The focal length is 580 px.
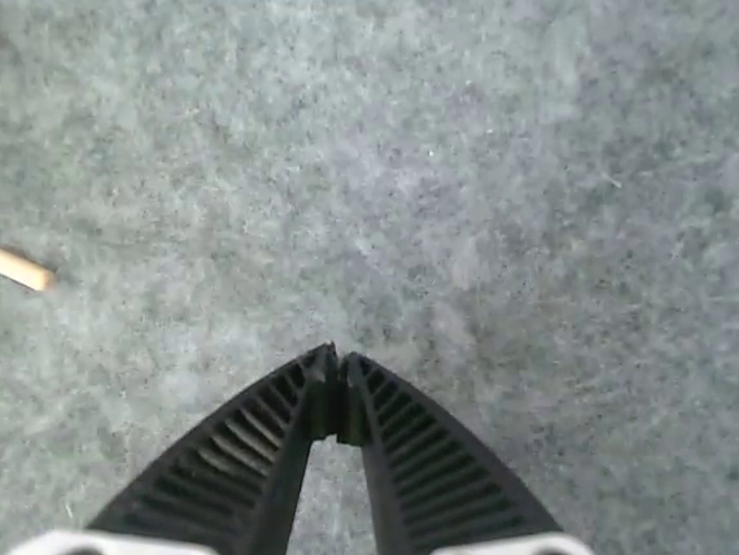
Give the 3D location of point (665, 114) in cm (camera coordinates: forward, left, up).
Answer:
(13.1, -6.7, 3.7)

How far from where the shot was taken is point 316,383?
0.115m

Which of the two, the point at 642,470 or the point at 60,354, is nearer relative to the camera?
the point at 642,470

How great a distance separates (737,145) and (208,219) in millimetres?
123

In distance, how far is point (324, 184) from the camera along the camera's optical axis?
0.462 feet

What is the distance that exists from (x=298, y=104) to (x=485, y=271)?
0.061 m

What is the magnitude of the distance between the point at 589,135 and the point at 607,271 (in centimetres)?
3.2

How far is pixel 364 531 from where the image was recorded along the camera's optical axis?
0.132 metres

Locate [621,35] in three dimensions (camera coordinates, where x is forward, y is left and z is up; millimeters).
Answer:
(134, -58, 56)

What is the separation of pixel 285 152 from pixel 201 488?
0.083 meters

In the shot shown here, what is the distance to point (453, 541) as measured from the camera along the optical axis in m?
0.081

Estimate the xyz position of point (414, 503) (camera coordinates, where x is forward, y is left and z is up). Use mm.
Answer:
(88, -7, -34)

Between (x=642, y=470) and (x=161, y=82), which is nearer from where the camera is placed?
(x=642, y=470)

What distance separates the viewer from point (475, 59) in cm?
13.9

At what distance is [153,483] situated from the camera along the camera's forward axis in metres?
0.089

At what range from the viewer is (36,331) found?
146mm

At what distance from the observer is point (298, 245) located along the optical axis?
140mm

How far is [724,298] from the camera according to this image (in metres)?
0.126

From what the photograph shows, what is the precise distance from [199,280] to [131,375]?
2.8 centimetres
